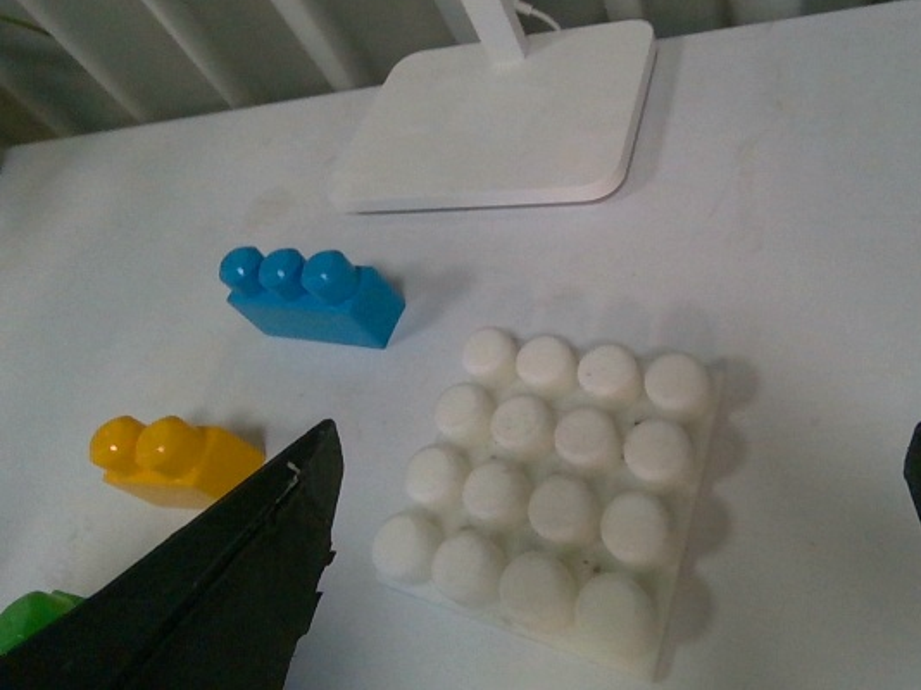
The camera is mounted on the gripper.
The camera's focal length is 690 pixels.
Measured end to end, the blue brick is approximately 98 mm.
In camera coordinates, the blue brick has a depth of 352 mm.
